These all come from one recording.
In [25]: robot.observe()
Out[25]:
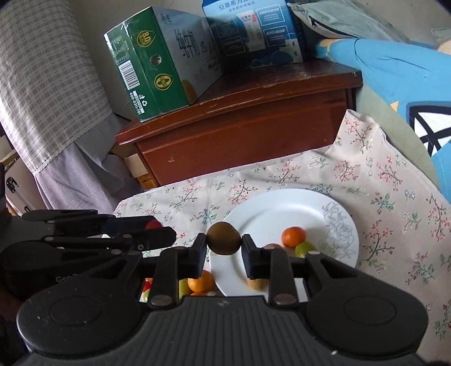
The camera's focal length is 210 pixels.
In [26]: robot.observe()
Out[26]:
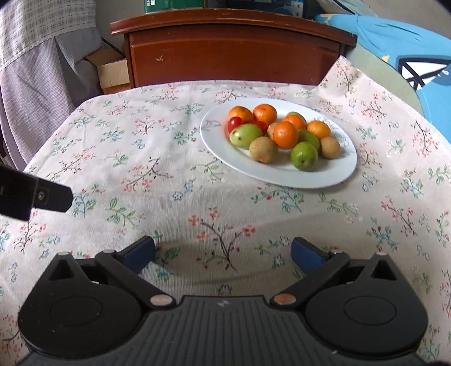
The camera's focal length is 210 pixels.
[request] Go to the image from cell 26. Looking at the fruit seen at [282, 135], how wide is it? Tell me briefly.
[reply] 0.028m
